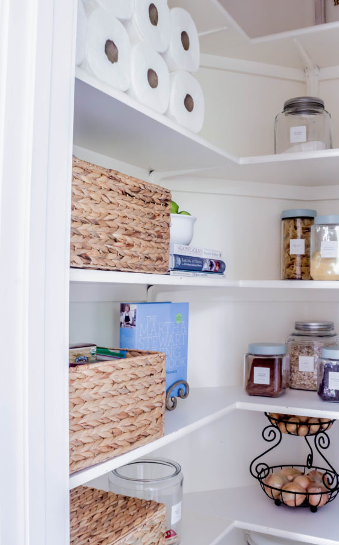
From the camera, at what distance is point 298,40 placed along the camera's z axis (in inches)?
63.0

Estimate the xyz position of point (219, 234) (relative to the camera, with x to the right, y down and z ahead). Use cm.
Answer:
(18, -13, 183)

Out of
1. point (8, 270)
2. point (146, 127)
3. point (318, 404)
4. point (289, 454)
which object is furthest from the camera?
point (289, 454)

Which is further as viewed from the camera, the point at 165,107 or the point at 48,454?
the point at 165,107

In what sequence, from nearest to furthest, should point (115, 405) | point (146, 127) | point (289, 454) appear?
point (115, 405), point (146, 127), point (289, 454)

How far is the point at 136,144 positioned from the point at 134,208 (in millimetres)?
336

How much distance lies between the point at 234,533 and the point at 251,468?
23cm

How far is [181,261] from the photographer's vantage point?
1298 millimetres

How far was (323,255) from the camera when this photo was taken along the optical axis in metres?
1.53

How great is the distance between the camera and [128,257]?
1034 mm

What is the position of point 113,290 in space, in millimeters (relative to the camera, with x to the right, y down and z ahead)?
(-161, 51, 1470)

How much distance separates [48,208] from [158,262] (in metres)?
0.42

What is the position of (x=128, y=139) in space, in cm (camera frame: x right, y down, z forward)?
(-10, -33, 128)

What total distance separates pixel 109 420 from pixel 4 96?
0.57 metres

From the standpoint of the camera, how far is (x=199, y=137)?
4.22ft

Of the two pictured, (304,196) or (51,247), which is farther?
(304,196)

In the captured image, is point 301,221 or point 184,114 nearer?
point 184,114

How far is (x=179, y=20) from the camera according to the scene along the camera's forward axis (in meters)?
1.26

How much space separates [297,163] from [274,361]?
1.99 ft

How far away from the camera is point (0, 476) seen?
70 centimetres

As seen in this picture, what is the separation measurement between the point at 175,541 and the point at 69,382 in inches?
30.6

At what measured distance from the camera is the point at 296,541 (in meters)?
1.60

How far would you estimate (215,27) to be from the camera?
1.57 m
